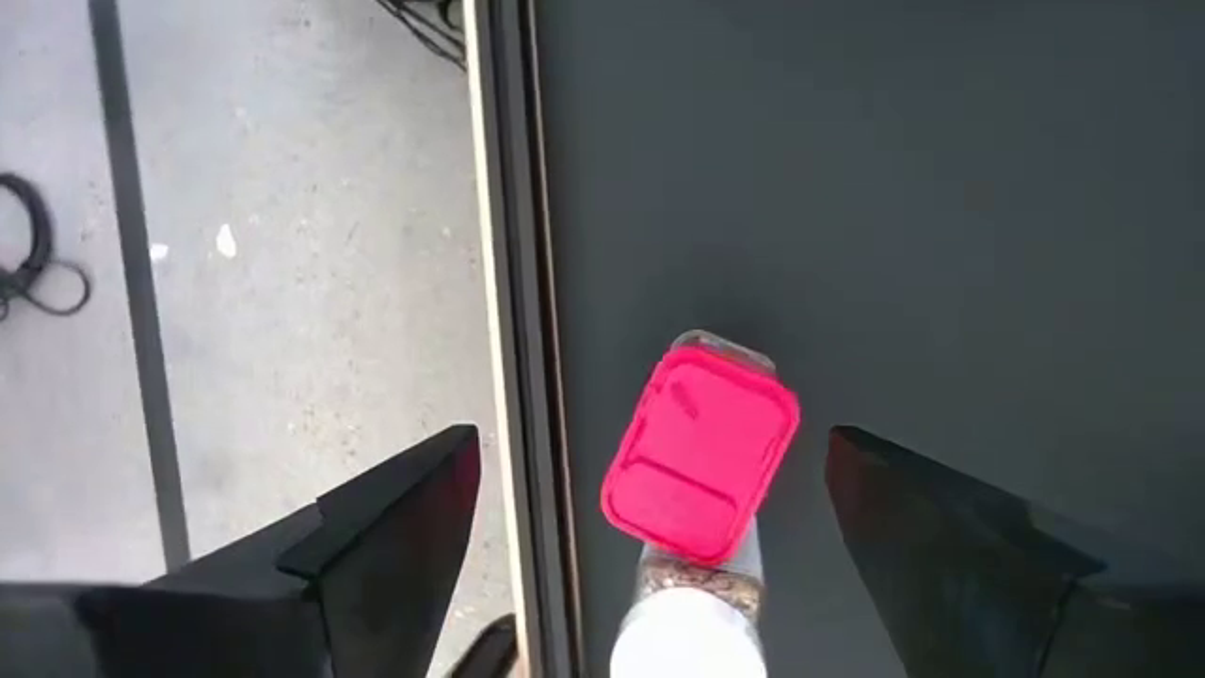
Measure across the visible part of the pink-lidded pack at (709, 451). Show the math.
Physical size ≈ 4.7 cm
Opposite edges: (635, 415), (769, 480)
Size in pixels = √((769 − 635)² + (480 − 415)²) = 149 px
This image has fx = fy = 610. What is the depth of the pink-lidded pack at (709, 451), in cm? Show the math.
Depth = focal length × physical size / size in pixels = 610 × 4.7 / 149 = 19.2 cm
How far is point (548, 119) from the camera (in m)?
0.27
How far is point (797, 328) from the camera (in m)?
0.26
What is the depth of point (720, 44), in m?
0.26
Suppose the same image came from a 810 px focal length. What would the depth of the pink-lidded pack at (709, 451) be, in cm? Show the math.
Depth = focal length × physical size / size in pixels = 810 × 4.7 / 149 = 25.6 cm
